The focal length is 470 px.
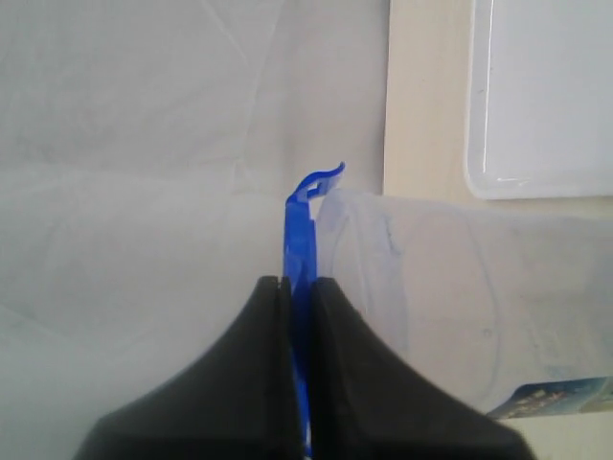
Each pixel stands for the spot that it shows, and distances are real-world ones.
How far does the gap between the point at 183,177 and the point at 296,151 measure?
13.9 cm

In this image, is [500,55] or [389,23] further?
[389,23]

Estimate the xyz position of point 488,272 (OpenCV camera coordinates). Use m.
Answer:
(0.054, 0.019, 0.139)

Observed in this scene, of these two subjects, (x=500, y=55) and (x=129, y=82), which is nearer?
(x=500, y=55)

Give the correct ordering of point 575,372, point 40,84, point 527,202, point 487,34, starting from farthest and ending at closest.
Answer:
1. point 40,84
2. point 487,34
3. point 527,202
4. point 575,372

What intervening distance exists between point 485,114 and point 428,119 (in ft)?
0.344

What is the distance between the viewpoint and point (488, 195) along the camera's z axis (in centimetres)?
35.1

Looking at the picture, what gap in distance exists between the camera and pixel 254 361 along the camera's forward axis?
0.248ft

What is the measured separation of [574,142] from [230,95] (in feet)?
1.289

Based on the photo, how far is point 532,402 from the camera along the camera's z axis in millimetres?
144

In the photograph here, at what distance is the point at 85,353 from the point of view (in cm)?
52.9

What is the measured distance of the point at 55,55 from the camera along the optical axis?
0.532m

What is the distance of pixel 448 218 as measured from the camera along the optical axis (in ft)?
0.490

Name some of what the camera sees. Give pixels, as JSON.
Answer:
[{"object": "clear container", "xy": [461, 297]}]

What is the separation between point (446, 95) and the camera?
17.17 inches

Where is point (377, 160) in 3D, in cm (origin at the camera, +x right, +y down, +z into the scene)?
(9.4, -6.1, 59.9)

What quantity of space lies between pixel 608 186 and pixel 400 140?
0.997 ft

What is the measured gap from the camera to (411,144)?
0.509 meters
